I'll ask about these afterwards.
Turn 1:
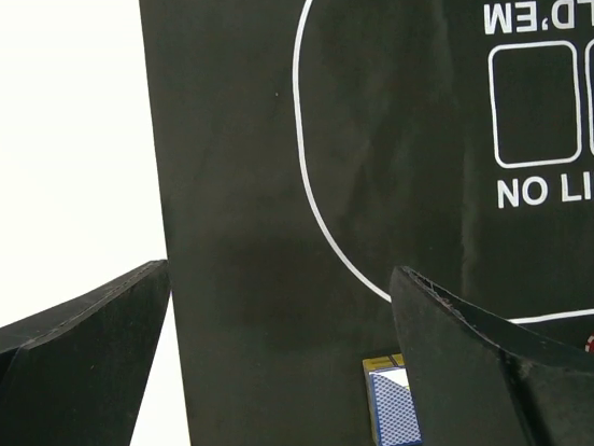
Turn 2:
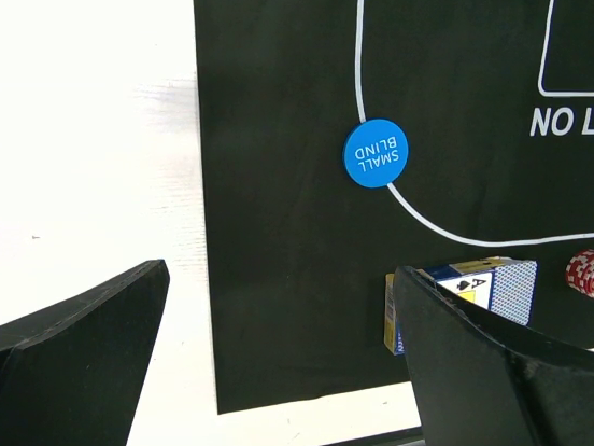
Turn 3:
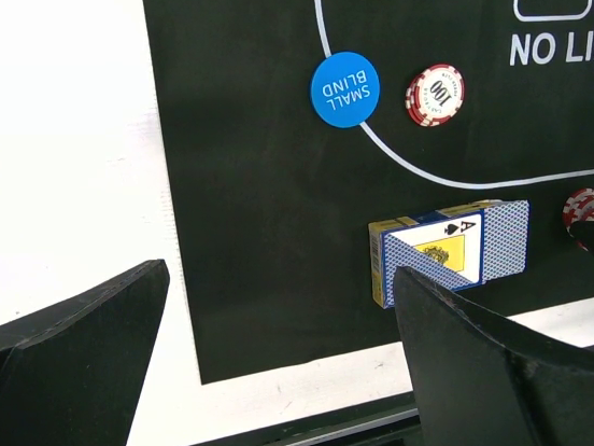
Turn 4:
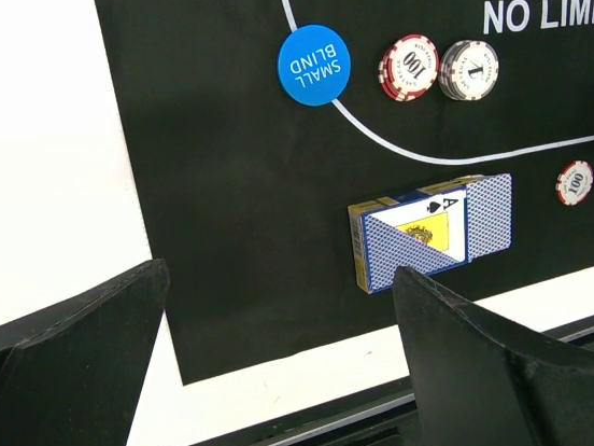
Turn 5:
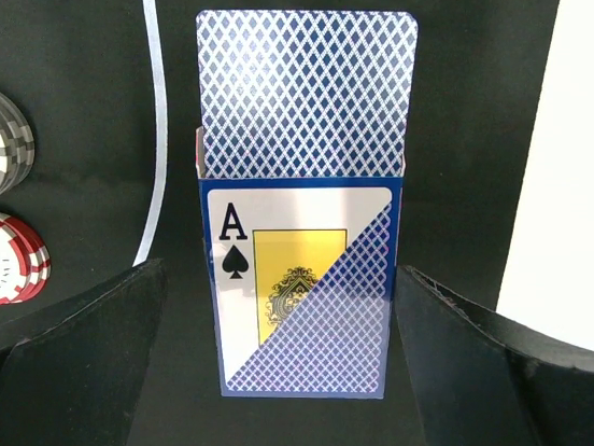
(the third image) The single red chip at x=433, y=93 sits 0.304 m from the camera.
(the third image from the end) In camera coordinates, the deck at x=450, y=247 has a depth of 0.332 m.
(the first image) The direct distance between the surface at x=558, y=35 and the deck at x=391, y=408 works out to 0.315 m.
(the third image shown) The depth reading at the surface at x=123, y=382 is 0.114 m.
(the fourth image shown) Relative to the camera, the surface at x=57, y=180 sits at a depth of 0.251 m.
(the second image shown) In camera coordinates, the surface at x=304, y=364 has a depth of 0.356 m.
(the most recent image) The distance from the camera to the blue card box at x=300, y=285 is 0.146 m.
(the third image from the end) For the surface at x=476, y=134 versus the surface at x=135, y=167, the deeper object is the surface at x=476, y=134.
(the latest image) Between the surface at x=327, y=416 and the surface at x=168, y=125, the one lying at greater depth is the surface at x=327, y=416.
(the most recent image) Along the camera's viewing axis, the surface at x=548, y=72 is 0.140 m out.
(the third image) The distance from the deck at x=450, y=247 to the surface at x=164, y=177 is 0.220 m.
